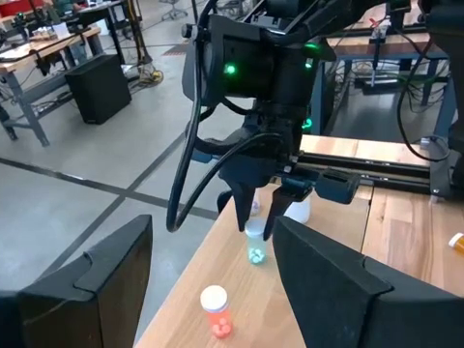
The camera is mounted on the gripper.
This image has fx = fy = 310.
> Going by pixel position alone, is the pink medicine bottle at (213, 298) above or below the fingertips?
below
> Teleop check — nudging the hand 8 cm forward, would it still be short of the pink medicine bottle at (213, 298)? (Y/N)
Y
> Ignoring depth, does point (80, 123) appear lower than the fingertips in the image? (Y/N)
N
